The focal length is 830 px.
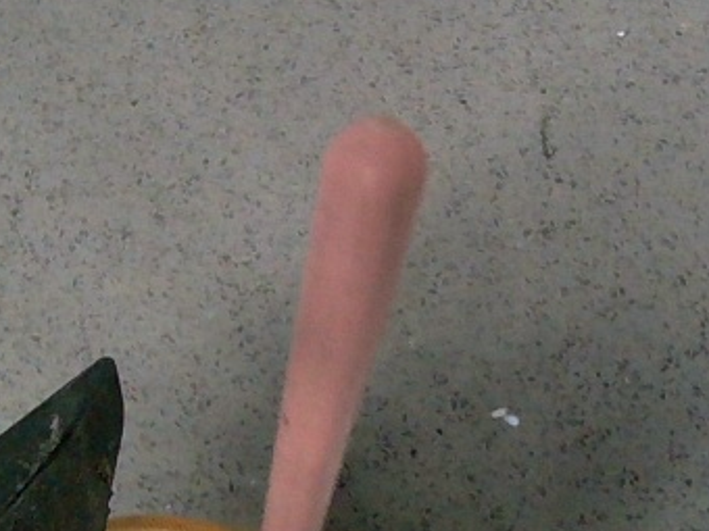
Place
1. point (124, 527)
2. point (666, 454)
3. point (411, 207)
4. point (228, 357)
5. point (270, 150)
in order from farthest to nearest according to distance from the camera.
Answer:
point (270, 150)
point (228, 357)
point (666, 454)
point (124, 527)
point (411, 207)

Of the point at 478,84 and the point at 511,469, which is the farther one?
the point at 478,84

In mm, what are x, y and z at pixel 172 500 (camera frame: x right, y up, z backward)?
(-58, -75, -272)

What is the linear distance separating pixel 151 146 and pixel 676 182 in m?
0.19

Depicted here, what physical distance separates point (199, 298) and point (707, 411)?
6.68 inches

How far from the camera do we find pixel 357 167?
6.4 centimetres

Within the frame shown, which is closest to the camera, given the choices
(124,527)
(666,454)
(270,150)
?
(124,527)

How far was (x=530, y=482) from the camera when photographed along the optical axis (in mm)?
256

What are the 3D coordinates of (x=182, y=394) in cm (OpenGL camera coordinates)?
(-5.7, -4.3, -28.3)

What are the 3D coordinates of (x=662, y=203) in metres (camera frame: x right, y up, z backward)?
(0.104, 0.021, -0.276)

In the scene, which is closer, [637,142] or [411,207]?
[411,207]

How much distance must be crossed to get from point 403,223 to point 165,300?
23.9 centimetres

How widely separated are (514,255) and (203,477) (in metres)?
0.12

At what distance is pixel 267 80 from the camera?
31.9 centimetres

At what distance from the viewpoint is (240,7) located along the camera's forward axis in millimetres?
333

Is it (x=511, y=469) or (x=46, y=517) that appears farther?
(x=511, y=469)

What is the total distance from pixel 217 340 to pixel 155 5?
14.9cm

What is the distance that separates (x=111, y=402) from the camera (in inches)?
3.91

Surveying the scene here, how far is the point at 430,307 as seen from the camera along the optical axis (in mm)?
279

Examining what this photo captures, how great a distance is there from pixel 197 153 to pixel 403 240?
0.26 metres

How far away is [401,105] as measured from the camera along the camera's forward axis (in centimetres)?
30.5

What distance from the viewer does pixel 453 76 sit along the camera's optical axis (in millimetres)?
306

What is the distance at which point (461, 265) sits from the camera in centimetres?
28.1
